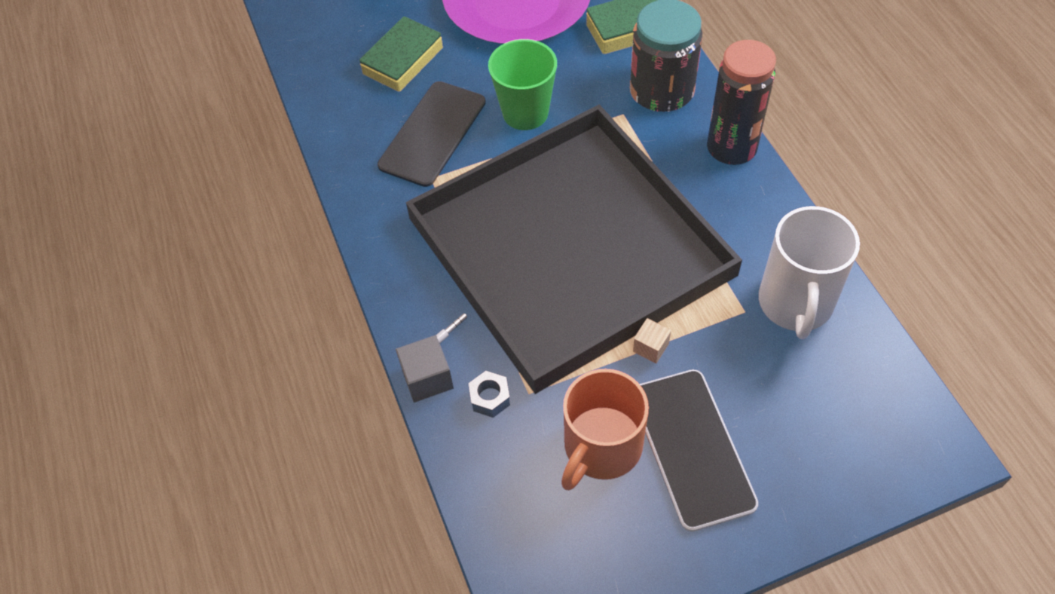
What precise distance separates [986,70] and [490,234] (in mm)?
1675

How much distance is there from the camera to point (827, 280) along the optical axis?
0.994 m

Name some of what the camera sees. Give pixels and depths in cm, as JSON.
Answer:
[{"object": "jar", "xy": [665, 55], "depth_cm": 116.6}, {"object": "nut", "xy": [484, 384], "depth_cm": 104.4}]

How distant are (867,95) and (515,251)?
146.5cm

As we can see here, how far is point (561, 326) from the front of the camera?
3.569ft

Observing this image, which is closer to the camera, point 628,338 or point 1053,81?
point 628,338

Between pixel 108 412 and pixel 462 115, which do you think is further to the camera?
pixel 108 412

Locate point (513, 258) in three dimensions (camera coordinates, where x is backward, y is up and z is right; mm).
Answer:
(-1137, 43, -16)

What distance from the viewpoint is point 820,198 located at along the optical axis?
2.156 metres

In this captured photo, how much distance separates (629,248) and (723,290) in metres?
0.115

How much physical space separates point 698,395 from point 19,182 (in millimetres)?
1838

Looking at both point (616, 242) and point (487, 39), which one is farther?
point (487, 39)

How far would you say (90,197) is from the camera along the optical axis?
2.237 meters

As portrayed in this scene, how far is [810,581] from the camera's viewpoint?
1.723m

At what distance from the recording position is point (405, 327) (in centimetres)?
109.8

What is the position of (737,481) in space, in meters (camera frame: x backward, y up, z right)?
(-0.981, -0.179, 0.204)

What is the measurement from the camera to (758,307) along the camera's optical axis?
43.08 inches

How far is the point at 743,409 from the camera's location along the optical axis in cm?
103.0
